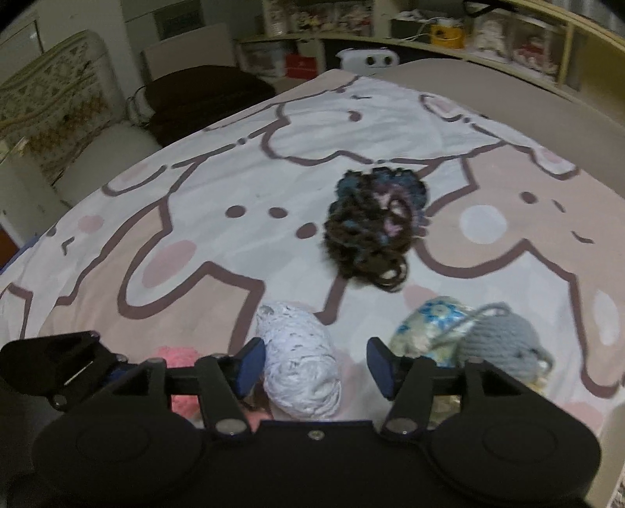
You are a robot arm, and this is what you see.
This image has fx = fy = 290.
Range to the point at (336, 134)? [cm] The camera is 36.8 cm from the point at (336, 134).
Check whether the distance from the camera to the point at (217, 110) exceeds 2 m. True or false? false
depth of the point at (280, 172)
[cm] I'd estimate 31.9 cm.
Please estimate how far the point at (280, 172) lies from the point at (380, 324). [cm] It comes to 21.1 cm.
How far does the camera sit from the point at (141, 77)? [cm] Roughly 107.7 cm.
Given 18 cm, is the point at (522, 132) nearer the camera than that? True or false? false
